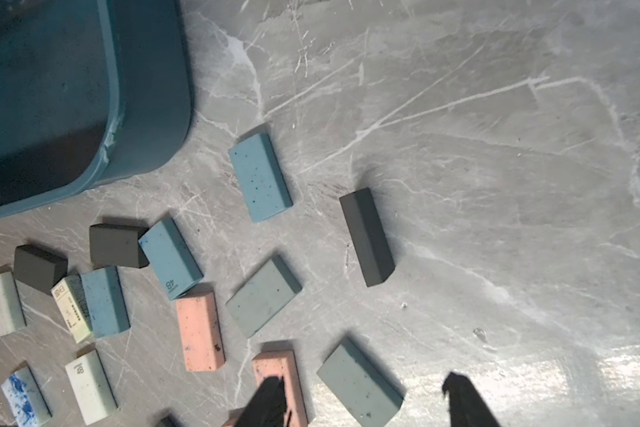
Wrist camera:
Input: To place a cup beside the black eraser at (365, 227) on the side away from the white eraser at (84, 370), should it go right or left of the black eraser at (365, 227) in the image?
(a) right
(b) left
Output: a
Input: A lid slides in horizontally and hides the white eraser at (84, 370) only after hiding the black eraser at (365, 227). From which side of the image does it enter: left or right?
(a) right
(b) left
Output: a
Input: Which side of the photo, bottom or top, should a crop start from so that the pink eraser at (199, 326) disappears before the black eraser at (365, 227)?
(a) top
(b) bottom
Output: b
